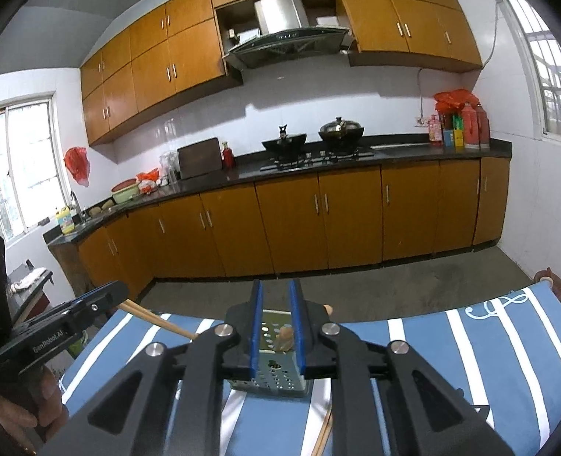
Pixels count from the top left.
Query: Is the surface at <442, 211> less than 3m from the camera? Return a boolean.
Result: True
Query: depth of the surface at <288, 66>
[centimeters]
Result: About 147.7cm.
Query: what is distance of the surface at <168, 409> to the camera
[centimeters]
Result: About 4.5cm.
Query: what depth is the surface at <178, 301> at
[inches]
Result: About 61.0in.
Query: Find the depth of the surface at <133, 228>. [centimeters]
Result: About 160.0cm.
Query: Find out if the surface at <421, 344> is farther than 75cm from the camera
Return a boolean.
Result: False
